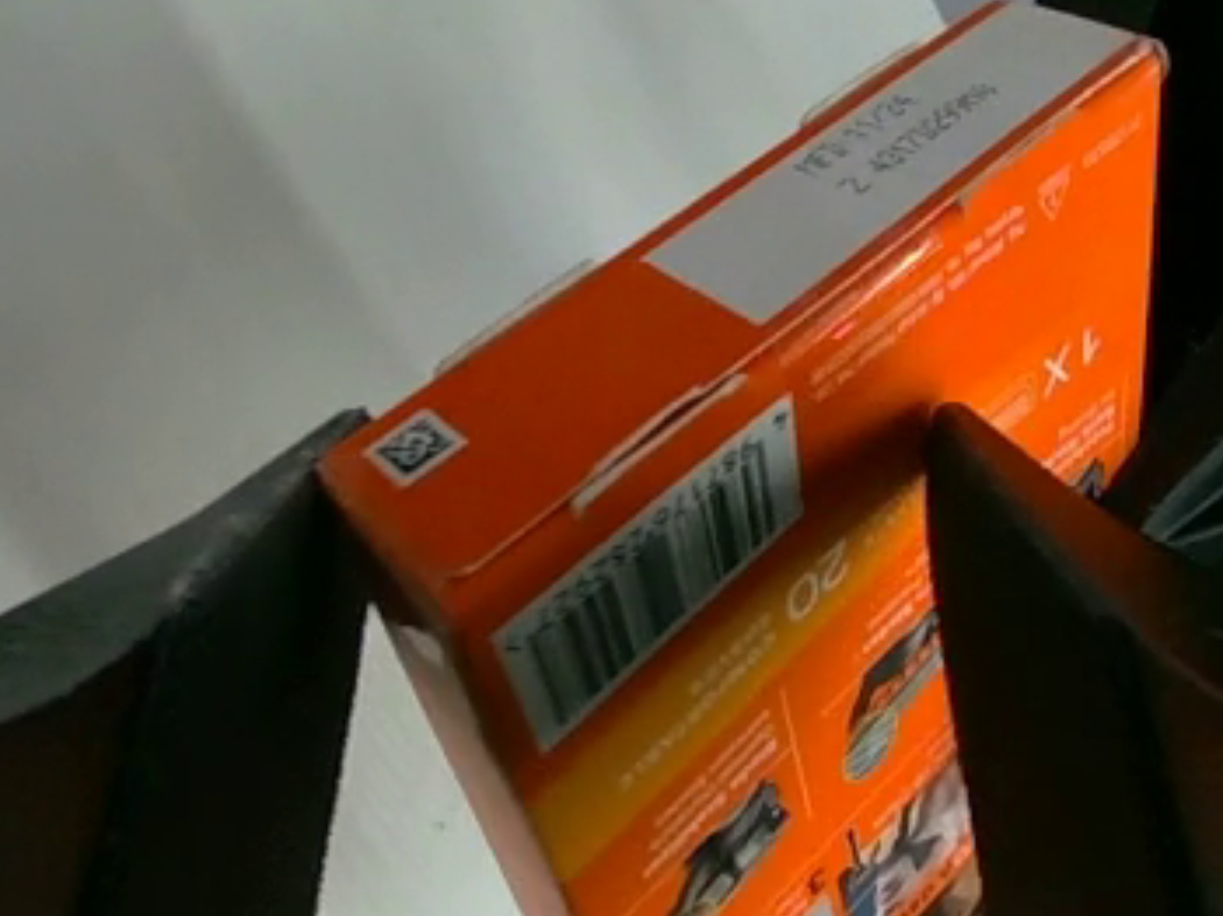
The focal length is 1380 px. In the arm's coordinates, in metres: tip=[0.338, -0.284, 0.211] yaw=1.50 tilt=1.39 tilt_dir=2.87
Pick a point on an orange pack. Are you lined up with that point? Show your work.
Orange pack: at (641, 522)
Where the gripper would land if lowered straight down: (640, 438)
Offset right in the image ≈ -0.019 m
Offset up in the image ≈ -0.015 m
Image right, in the arm's axes = (cos(yaw), sin(yaw)) = (cos(1.50), sin(1.50)) = (0.071, 0.997)
Image up, in the arm's axes = (-sin(yaw), cos(yaw)) = (-0.997, 0.071)
Move = offset right × image right + offset up × image up = -0.019 × (0.071, 0.997) + (-0.015) × (-0.997, 0.071) = (0.014, -0.020) m
Goal = tip + move = (0.338, -0.284) + (0.014, -0.020) = (0.352, -0.304) m
Distance to move = √(0.014² + (-0.020)²) = 0.024 m
Lined up (within 0.02 m)? 0.024 ≥ 0.02, so no
